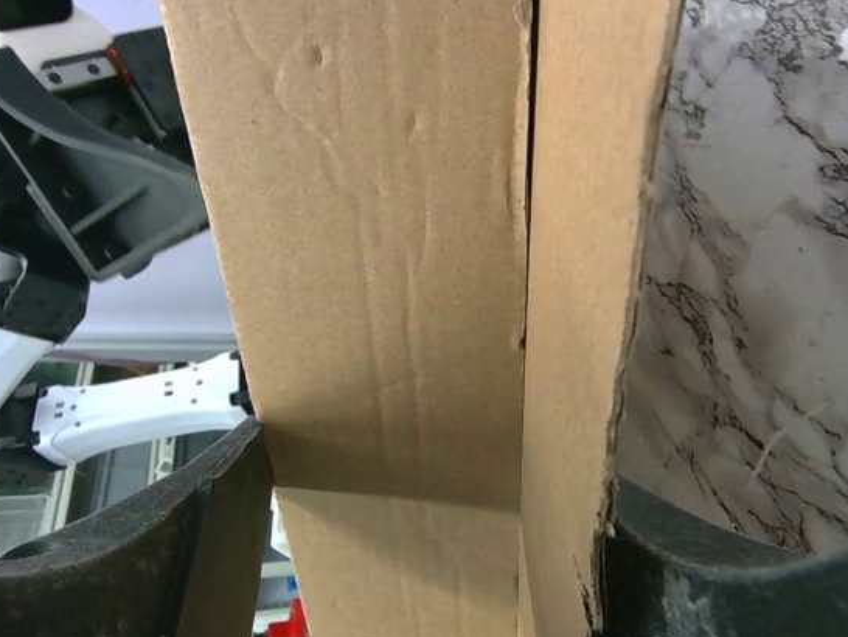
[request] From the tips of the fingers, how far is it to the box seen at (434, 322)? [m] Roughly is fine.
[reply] roughly 0.05 m
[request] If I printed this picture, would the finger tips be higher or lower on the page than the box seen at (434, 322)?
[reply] lower
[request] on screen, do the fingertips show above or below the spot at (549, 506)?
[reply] above
